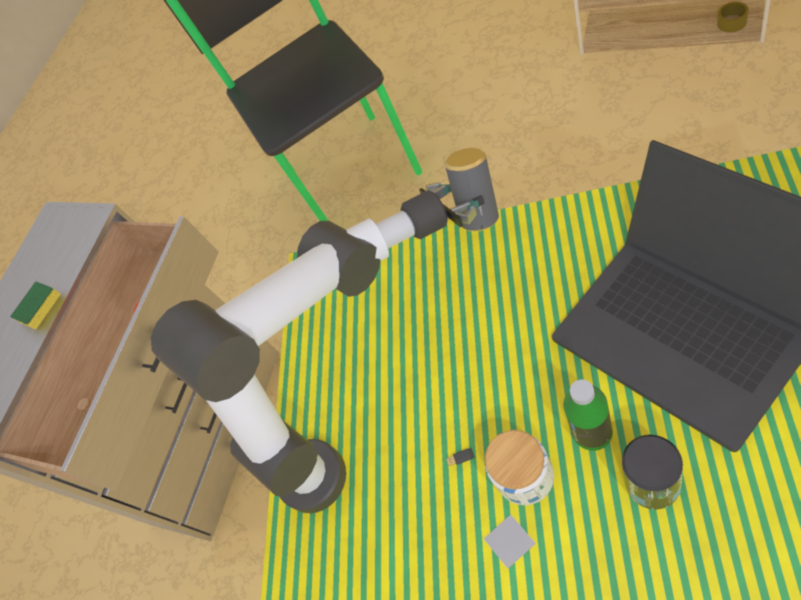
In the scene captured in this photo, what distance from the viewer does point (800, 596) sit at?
84.5 centimetres

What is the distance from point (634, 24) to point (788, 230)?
180.1 centimetres

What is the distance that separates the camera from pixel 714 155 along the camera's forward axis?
82.74 inches

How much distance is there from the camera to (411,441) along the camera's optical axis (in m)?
1.109

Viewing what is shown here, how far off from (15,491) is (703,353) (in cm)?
228.0

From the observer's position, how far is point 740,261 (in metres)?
1.004

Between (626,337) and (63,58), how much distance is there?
3649mm

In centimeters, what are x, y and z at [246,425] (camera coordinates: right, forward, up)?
(-20.1, 88.6, -16.3)

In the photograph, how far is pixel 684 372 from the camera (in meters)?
1.012

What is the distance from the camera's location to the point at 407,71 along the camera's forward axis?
2741 millimetres

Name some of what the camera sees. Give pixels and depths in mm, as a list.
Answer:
- bottle [588,416]: 905 mm
- USB stick [461,457]: 1059 mm

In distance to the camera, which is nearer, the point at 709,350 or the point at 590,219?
the point at 709,350

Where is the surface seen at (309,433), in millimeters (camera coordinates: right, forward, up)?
(-157, 1175, -232)

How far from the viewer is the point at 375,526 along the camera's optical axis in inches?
41.69

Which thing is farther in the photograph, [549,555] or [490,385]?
[490,385]

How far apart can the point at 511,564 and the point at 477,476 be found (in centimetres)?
13.6

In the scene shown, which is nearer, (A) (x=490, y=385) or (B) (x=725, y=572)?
(B) (x=725, y=572)

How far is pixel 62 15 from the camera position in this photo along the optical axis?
3.774m
